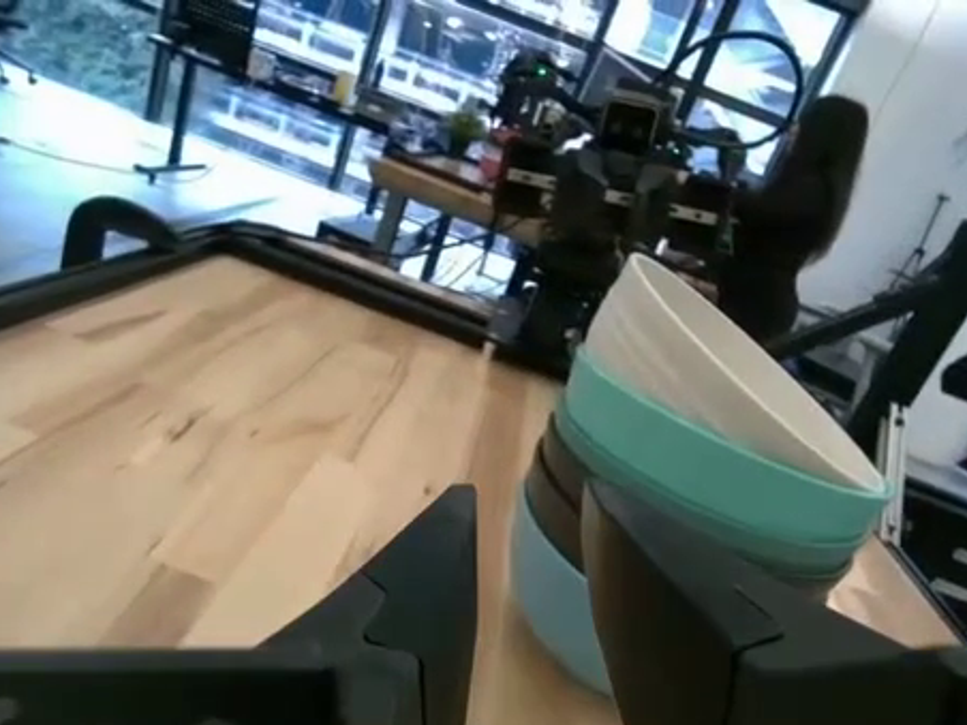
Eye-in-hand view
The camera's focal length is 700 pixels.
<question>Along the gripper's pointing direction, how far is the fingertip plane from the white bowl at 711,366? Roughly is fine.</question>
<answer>about 0.15 m</answer>
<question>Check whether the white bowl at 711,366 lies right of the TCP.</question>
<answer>yes</answer>
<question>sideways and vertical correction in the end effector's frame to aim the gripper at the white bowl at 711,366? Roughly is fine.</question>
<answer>0.08 m to the right; 0.02 m down</answer>
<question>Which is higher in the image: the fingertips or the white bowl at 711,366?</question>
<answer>the white bowl at 711,366</answer>
